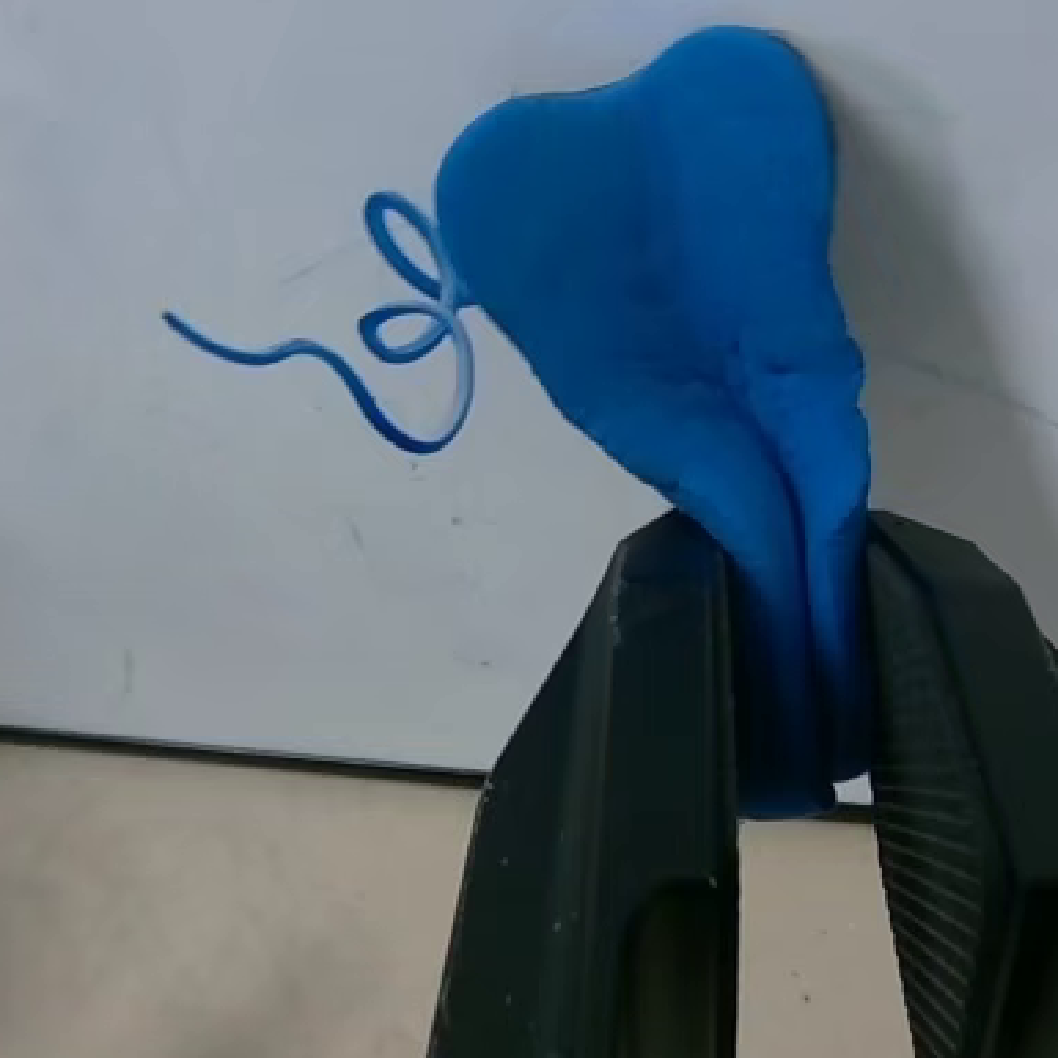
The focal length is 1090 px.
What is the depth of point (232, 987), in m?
0.167
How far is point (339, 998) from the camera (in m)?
0.164
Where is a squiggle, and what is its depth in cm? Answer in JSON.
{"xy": [377, 344], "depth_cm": 12.6}
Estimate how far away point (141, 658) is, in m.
0.173
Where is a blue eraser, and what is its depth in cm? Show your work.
Pixel: (633, 223)
Edges: (604, 86), (850, 775)
Size in pixels = √((850 − 604)² + (775 − 86)²) = 732 px
True size ≈ 6.1 cm
Depth = focal length × true size ÷ size in pixels = 1090 × 6.1 ÷ 732 = 9.1 cm
